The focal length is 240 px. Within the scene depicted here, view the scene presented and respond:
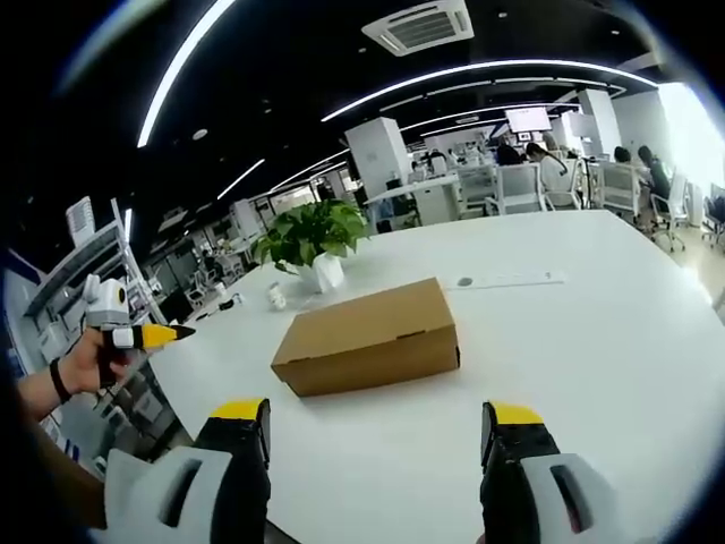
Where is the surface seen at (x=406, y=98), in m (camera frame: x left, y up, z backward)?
(-0.662, 4.134, -3.827)

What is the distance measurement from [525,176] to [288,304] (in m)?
2.12

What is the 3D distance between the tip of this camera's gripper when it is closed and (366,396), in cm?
25.5

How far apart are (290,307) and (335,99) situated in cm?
396.8

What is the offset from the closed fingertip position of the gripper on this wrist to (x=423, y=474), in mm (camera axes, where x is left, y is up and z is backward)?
(-44, -156, -86)

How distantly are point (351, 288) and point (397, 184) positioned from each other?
4.87m

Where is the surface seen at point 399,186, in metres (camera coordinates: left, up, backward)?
(-0.544, 2.355, -4.957)

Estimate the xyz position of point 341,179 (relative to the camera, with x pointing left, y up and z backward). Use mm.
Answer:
(835, 2812, -5483)

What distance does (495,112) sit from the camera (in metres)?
4.40

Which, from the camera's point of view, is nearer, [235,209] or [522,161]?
[522,161]

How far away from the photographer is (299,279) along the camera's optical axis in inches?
40.65

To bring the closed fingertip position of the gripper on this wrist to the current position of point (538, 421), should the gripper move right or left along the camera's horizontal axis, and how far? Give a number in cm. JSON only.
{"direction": "right", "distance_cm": 5.2}

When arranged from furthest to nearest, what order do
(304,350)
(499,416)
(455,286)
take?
(455,286)
(304,350)
(499,416)

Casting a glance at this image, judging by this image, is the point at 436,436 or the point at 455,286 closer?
the point at 436,436

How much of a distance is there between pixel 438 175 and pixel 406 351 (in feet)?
16.94

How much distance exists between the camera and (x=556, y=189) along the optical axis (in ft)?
5.74

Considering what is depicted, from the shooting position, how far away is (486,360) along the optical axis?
1.093 ft

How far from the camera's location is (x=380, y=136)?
4612 mm

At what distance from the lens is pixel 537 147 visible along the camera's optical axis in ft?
5.93

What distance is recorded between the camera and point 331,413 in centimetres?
34.3

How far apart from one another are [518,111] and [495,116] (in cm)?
362.7

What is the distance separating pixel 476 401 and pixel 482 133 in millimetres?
6949

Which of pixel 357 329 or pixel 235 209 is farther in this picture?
pixel 235 209

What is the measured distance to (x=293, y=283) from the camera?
3.311 ft

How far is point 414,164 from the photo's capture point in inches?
210.41

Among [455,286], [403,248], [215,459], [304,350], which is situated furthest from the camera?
[403,248]

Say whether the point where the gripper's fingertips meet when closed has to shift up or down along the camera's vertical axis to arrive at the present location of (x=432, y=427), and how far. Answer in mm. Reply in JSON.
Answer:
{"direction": "down", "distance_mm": 121}
